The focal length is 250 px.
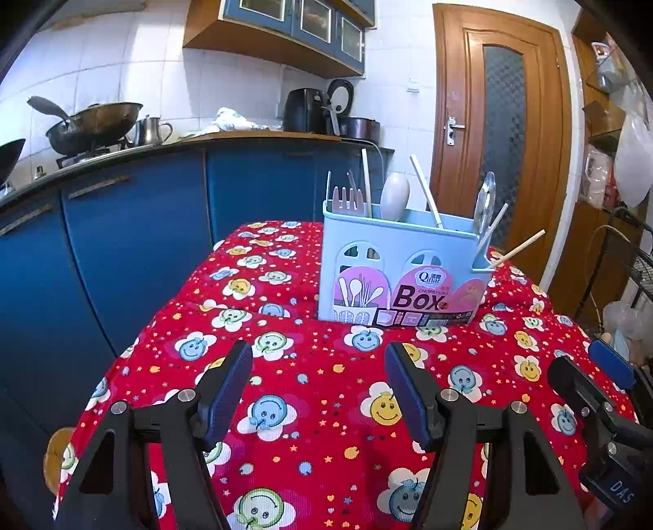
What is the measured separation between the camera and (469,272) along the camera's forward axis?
0.715 feet

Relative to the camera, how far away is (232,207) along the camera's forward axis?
2.203 ft

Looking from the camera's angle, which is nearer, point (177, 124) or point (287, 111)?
point (177, 124)

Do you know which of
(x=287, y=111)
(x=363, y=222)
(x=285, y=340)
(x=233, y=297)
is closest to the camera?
(x=363, y=222)

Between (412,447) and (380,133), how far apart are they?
1677mm

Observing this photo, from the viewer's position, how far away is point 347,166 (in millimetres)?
1093

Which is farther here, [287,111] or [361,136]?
[361,136]

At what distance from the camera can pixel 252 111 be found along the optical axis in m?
1.081

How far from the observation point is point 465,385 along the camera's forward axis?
171 mm

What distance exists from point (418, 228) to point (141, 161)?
1.843ft

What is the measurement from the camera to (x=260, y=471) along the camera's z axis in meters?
0.118

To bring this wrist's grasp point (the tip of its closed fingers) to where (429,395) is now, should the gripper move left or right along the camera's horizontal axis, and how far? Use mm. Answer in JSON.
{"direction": "right", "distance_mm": 38}

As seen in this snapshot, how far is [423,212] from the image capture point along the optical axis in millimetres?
253

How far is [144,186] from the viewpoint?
1.424 feet

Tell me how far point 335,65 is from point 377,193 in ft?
2.837

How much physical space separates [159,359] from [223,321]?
0.078 m

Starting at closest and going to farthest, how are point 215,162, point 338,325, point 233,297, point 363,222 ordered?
point 363,222
point 338,325
point 233,297
point 215,162

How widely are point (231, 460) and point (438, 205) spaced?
156.5 cm

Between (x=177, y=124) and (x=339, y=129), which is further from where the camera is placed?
(x=339, y=129)

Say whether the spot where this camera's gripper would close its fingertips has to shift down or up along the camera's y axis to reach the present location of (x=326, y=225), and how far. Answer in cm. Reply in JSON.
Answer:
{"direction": "up", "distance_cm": 8.1}

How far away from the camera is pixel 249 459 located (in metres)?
0.124

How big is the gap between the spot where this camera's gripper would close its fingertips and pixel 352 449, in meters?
0.078

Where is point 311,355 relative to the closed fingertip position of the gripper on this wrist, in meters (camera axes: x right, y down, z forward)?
(-0.008, 0.030, 0.076)

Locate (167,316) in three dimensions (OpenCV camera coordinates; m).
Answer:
(-0.166, 0.040, 0.236)

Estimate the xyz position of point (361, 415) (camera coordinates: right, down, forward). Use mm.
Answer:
(29, 97, 158)

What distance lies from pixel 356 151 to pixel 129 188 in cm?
100.5

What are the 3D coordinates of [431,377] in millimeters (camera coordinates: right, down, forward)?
(43, 38, 85)
